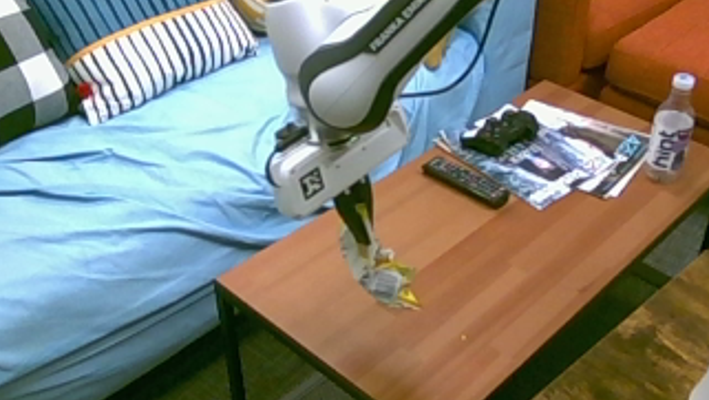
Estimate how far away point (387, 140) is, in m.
1.100
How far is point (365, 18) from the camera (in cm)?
91.8
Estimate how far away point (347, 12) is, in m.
0.941
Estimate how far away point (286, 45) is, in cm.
95.7
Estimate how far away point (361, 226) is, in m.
1.114
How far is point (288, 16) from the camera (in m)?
0.940
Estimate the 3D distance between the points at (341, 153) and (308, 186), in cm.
6.1
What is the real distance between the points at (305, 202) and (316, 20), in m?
0.214
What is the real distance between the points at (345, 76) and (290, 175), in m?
0.189
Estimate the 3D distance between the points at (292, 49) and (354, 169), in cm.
18.3
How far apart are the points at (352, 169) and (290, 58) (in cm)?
17.2
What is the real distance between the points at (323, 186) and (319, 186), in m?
0.007
